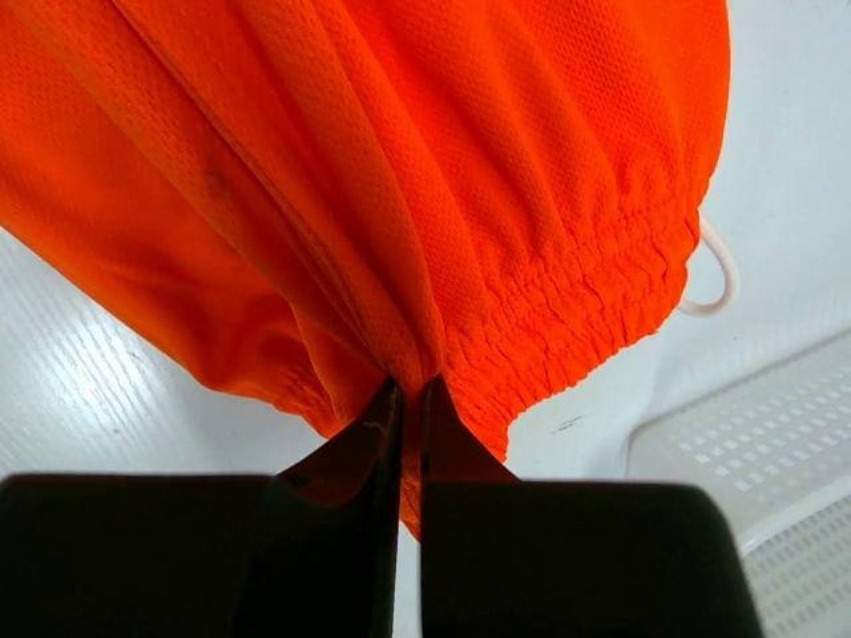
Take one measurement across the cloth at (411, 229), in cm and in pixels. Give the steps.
Physical size ≈ 22.6 cm
Opposite edges: (8, 229), (698, 229)
Size in the image = 698 - 8 = 690 px
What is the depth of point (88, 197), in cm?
15.3
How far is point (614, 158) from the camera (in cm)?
17.1
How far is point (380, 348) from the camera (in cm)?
14.1
